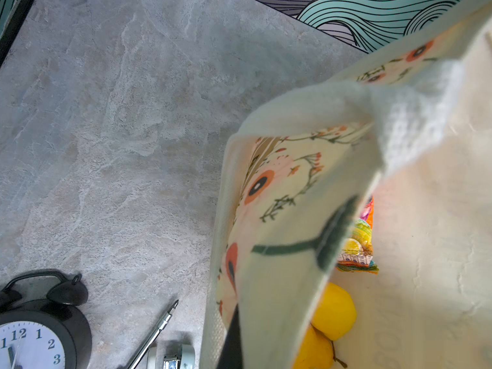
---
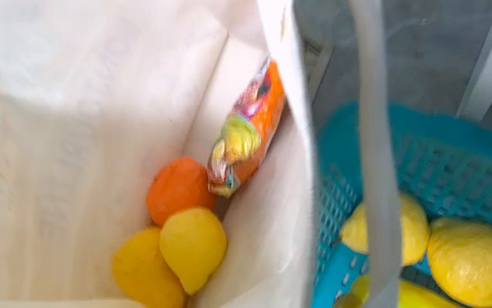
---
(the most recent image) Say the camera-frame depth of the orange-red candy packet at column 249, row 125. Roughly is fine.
0.29 m
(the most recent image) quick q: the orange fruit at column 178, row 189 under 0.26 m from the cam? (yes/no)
no
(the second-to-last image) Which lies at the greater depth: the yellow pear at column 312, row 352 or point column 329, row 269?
the yellow pear at column 312, row 352
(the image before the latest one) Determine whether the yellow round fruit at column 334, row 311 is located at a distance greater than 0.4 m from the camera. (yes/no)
no
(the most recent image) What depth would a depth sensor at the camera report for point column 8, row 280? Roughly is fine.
0.26 m
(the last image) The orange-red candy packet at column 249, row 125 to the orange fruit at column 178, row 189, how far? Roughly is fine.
0.09 m
